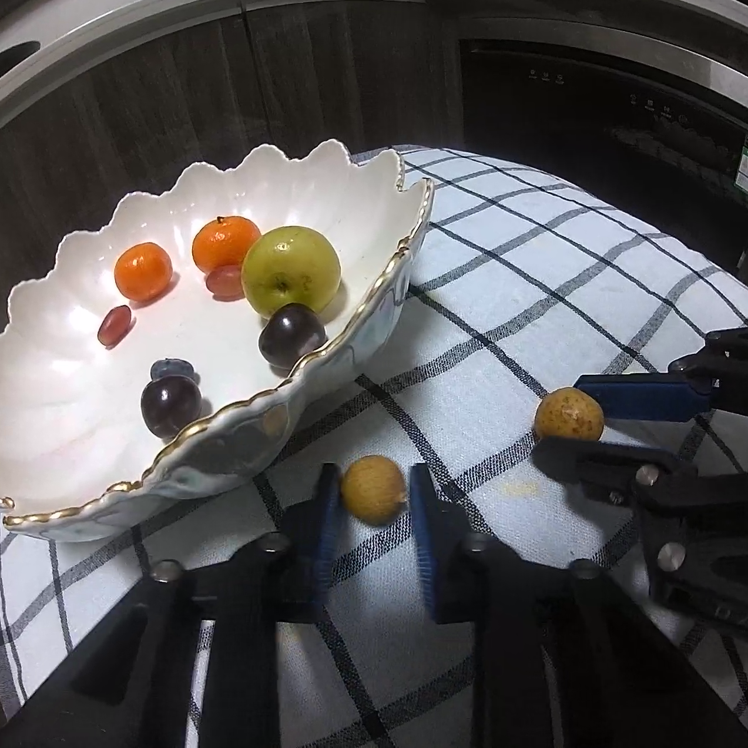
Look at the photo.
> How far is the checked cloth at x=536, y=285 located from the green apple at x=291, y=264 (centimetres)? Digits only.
13.6
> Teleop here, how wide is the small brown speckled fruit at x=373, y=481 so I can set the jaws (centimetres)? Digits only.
2.1
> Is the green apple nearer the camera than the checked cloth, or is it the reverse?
green apple
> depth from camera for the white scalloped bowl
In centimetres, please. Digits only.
13.0
